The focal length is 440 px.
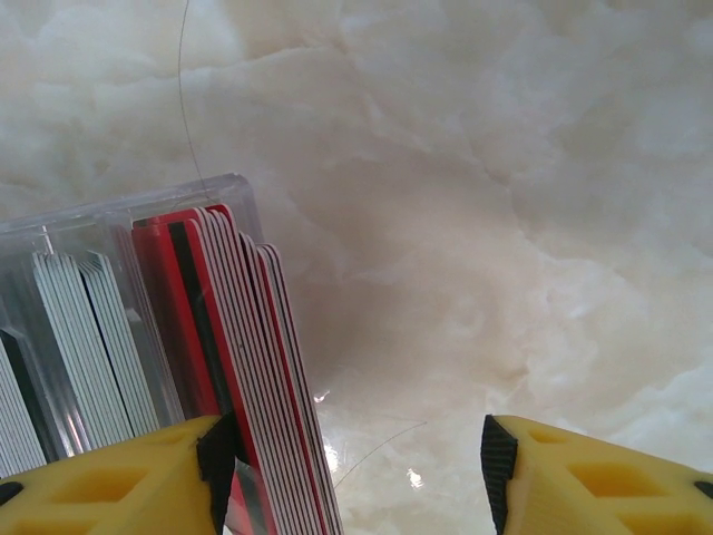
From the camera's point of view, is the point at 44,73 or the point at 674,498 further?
the point at 44,73

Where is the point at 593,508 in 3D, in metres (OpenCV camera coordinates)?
(0.031, 0.031, 0.057)

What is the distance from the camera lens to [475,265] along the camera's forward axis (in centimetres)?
15.3

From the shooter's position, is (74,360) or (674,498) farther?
(74,360)

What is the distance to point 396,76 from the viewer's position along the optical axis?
0.14m

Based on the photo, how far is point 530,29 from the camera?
0.14m

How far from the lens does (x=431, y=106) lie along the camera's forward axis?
143mm

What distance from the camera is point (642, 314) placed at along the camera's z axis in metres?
0.16

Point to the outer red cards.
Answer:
(238,334)

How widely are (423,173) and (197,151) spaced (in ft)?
0.25

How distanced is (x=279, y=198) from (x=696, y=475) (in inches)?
4.94

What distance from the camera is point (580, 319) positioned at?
15.8cm

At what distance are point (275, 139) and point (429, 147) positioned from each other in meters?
0.05

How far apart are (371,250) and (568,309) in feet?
0.24

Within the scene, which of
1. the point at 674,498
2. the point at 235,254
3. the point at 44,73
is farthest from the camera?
the point at 44,73

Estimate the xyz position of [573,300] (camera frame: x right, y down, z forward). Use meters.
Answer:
(0.078, 0.010, 0.157)

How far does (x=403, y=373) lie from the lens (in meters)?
0.16

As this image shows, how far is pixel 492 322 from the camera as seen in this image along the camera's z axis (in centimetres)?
15.8
